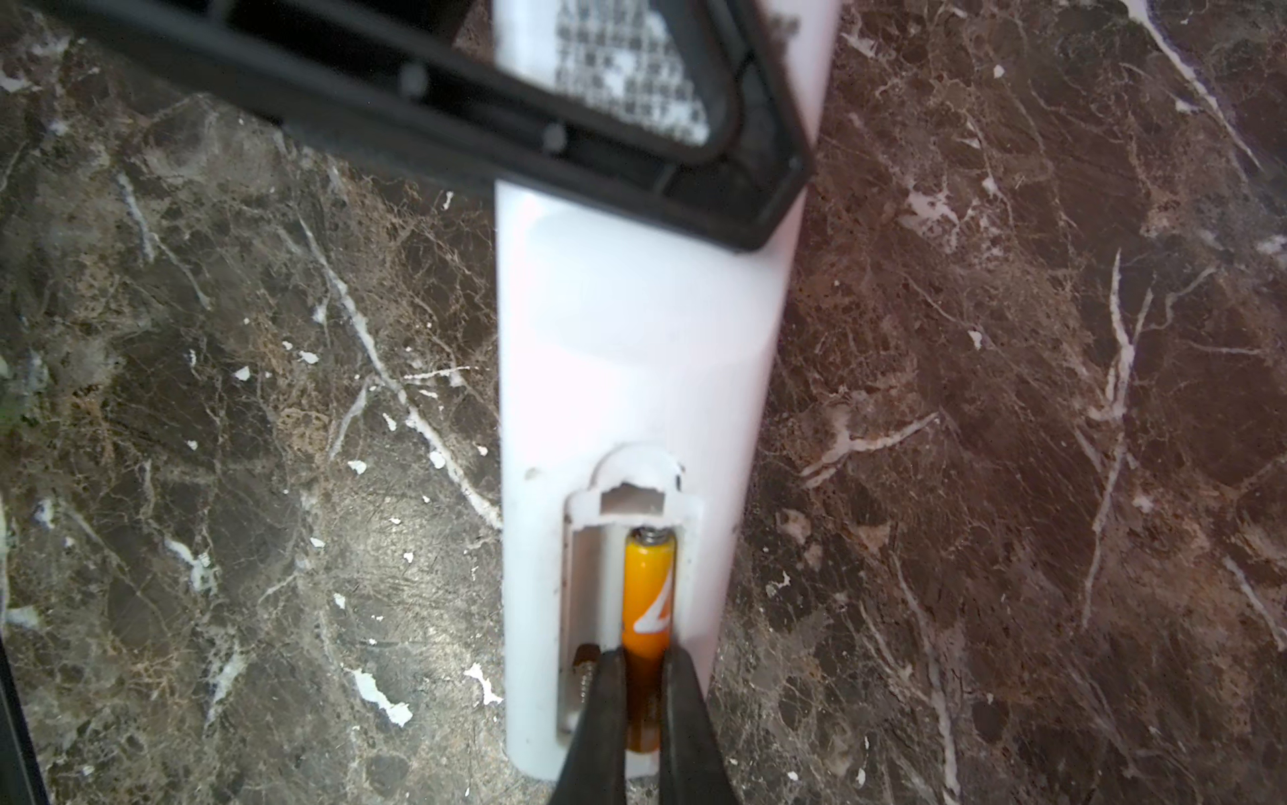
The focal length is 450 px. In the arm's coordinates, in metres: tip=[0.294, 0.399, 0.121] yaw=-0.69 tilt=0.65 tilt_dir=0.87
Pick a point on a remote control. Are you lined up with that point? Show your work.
Remote control: pixel (627, 334)
Spot straight below the gripper: (630, 586)
Error right in the image: about -0.001 m
Error up in the image: about 0.055 m
Image right, in the arm's axes = (cos(yaw), sin(yaw)) = (cos(-0.69), sin(-0.69)) = (0.771, -0.637)
Image up, in the arm's axes = (-sin(yaw), cos(yaw)) = (0.637, 0.771)
Move = error right * image right + error up * image up = -0.001 * (0.771, -0.637) + 0.055 * (0.637, 0.771) = (0.034, 0.043) m
Goal = tip + move = (0.294, 0.399) + (0.034, 0.043) = (0.328, 0.442) m
Length of the move = sqrt(0.034^2 + 0.043^2) = 0.055 m
Lined up (within 0.02 m)? 0.055 >= 0.02, so no
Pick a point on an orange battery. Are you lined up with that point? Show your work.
Orange battery: pixel (647, 585)
Spot straight below the gripper: (630, 586)
Error right in the image: about 0.003 m
Error up in the image: about 0.019 m
Image right, in the arm's axes = (cos(yaw), sin(yaw)) = (cos(-0.69), sin(-0.69)) = (0.771, -0.637)
Image up, in the arm's axes = (-sin(yaw), cos(yaw)) = (0.637, 0.771)
Move = error right * image right + error up * image up = 0.003 * (0.771, -0.637) + 0.019 * (0.637, 0.771) = (0.014, 0.013) m
Goal = tip + move = (0.294, 0.399) + (0.014, 0.013) = (0.308, 0.412) m
Length of the move = sqrt(0.014^2 + 0.013^2) = 0.019 m
Lined up (within 0.02 m)? 0.019 < 0.02, so yes
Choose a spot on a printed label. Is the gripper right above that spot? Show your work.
Printed label: pixel (631, 76)
Spot straight below the gripper: (630, 586)
Error right in the image: about -0.001 m
Error up in the image: about 0.076 m
Image right, in the arm's axes = (cos(yaw), sin(yaw)) = (cos(-0.69), sin(-0.69)) = (0.771, -0.637)
Image up, in the arm's axes = (-sin(yaw), cos(yaw)) = (0.637, 0.771)
Move = error right * image right + error up * image up = -0.001 * (0.771, -0.637) + 0.076 * (0.637, 0.771) = (0.048, 0.059) m
Goal = tip + move = (0.294, 0.399) + (0.048, 0.059) = (0.342, 0.458) m
Length of the move = sqrt(0.048^2 + 0.059^2) = 0.076 m
Lined up (within 0.02 m)? 0.076 >= 0.02, so no
